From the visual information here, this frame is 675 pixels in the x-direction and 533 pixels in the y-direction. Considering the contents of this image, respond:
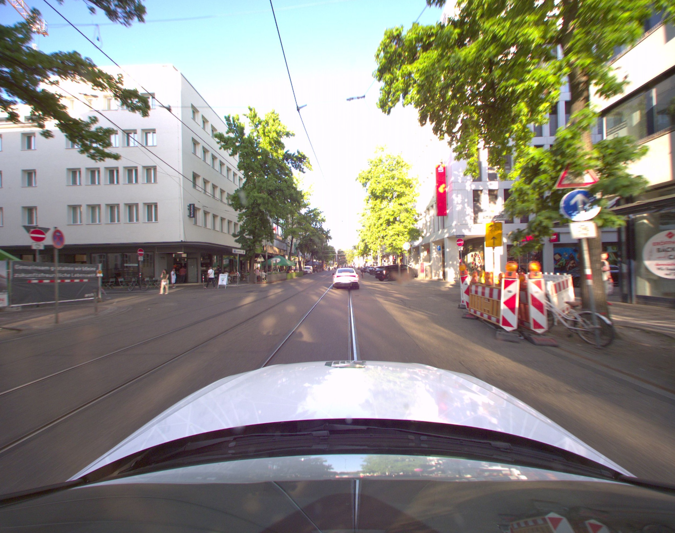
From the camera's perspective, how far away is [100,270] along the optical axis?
44.3 feet

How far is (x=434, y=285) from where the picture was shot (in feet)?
63.2

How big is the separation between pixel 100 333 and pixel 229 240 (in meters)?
24.7

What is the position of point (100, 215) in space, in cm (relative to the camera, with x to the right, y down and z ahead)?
(-2093, -419, 2184)

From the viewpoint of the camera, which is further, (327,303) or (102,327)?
(327,303)

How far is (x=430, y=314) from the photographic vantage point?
26.2ft

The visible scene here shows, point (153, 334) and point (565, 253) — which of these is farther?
point (565, 253)

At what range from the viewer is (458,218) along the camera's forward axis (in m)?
20.5

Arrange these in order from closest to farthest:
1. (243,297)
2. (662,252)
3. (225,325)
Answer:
1. (225,325)
2. (662,252)
3. (243,297)

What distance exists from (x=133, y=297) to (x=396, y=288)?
16.7 meters

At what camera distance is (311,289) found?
18.3 metres

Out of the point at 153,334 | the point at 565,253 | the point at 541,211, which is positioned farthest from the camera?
the point at 565,253

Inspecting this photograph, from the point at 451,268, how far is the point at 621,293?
13330mm

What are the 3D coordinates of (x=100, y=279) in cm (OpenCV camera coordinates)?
(-1288, 78, 1346)

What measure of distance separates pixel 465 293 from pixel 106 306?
14886 mm

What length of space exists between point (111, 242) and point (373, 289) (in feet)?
73.6

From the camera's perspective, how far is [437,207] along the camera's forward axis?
2163cm

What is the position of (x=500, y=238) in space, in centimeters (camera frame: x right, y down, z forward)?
(409, -66, 651)

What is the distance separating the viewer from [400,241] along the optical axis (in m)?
25.5

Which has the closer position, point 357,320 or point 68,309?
point 357,320

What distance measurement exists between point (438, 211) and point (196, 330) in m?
19.8

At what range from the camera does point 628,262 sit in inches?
332

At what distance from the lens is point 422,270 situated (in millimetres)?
27278
